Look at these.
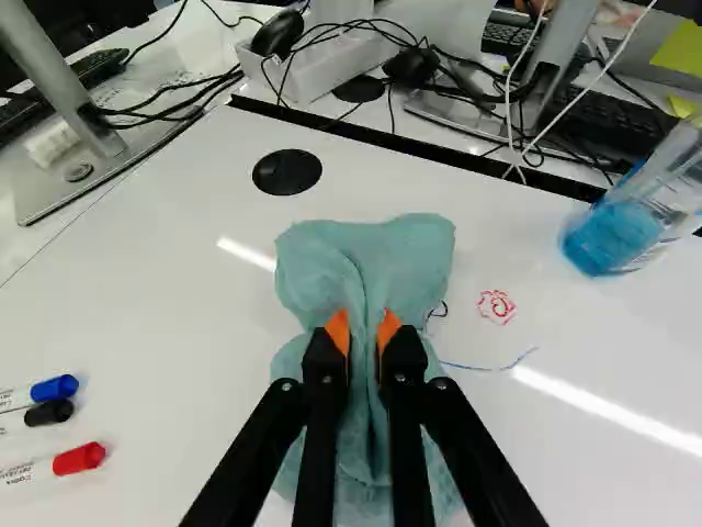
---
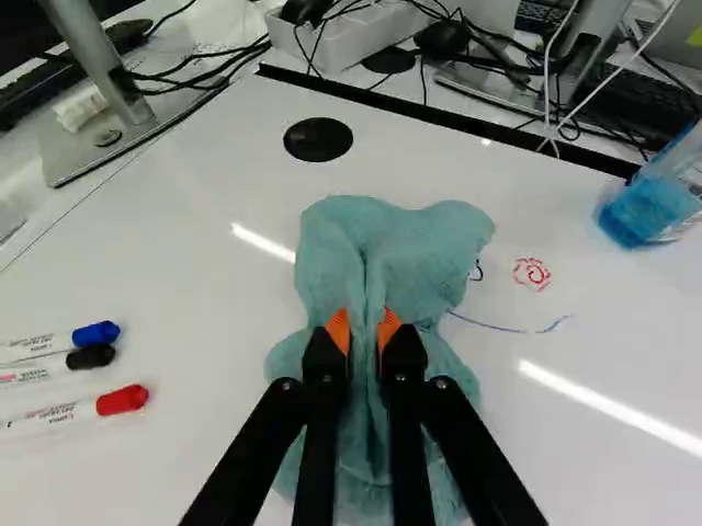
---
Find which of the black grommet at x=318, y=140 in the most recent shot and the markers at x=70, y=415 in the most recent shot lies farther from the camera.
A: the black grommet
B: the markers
A
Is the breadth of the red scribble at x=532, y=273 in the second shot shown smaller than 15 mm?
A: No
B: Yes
A
